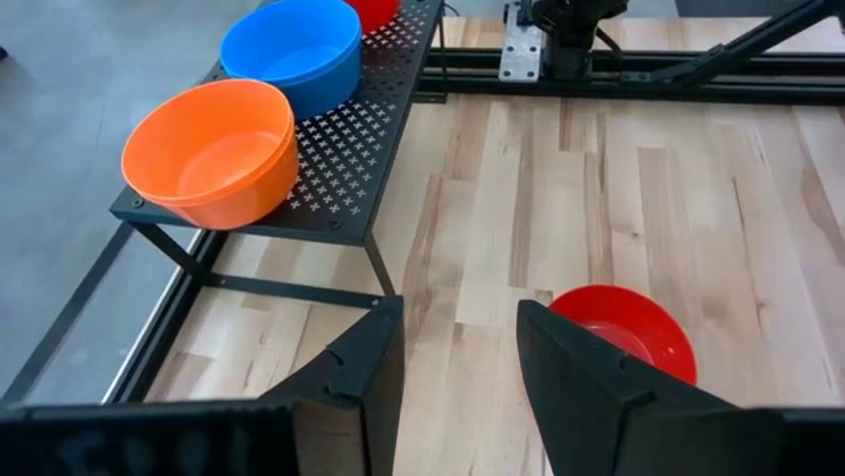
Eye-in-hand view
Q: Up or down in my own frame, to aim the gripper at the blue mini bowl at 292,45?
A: Move the gripper up.
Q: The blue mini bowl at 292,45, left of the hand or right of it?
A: Looks like left.
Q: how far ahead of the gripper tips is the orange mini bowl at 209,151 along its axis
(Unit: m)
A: 0.249 m more.
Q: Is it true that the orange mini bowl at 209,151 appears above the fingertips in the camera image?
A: Yes.
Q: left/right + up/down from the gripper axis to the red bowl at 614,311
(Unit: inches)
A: Go 5.9 in right and 4.9 in down.
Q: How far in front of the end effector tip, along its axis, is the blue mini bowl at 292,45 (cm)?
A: Approx. 34.5 cm.
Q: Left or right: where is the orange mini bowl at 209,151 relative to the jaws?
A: For the orange mini bowl at 209,151, it's left.
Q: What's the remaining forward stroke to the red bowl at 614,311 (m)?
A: It's 0.227 m.
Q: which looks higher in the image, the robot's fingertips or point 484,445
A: The robot's fingertips are higher in the image.
